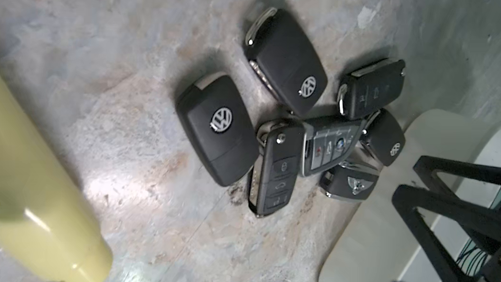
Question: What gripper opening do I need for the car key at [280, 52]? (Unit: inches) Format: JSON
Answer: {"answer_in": 1.4}

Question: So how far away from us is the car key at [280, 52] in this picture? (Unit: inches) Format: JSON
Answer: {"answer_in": 6.7}

